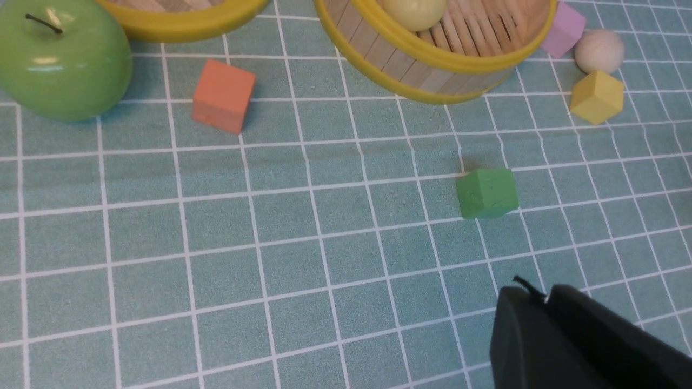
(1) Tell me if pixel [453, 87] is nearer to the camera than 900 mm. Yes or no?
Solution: Yes.
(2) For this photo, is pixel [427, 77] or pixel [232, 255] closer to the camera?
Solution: pixel [232, 255]
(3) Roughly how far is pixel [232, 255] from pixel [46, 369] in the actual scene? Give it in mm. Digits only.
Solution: 128
